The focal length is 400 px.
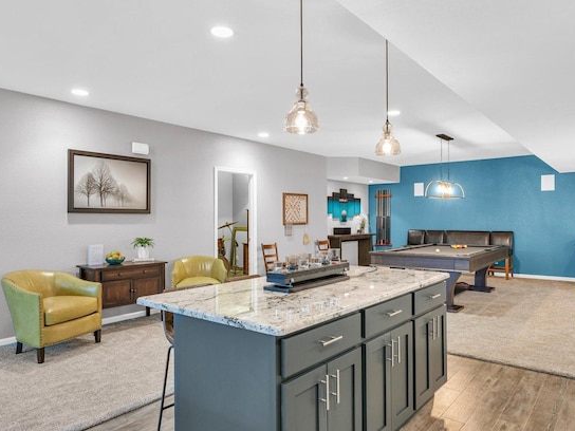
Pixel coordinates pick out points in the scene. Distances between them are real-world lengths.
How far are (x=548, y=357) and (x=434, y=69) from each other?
9.48ft

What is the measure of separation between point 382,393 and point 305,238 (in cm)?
576

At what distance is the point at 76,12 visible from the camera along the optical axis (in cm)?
269

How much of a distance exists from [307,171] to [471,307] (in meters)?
3.90

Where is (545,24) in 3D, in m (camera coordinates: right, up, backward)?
(1.35, 1.00, -2.08)

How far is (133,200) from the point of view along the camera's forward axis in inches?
206

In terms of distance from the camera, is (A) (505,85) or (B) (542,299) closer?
(A) (505,85)

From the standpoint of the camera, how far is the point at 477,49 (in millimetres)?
2391

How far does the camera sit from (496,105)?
3.51 metres

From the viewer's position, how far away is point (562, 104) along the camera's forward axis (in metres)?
3.46

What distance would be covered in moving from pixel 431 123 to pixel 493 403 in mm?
3851

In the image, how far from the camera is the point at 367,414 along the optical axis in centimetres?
205

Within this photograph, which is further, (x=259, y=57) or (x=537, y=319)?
(x=537, y=319)

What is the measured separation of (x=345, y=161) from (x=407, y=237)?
2.91 meters

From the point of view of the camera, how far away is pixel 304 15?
2.65m

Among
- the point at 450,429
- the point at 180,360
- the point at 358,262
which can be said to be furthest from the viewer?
the point at 358,262

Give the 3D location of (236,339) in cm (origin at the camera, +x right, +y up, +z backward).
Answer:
(-22, -54, -176)

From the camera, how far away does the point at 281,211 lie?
7.41 meters

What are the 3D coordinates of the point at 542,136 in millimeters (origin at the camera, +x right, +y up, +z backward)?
(3069, 946, -4783)

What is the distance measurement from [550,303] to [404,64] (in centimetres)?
473

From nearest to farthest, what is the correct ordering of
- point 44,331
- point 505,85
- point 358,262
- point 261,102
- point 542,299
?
point 505,85
point 44,331
point 261,102
point 542,299
point 358,262

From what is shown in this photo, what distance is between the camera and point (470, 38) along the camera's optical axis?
88.5 inches
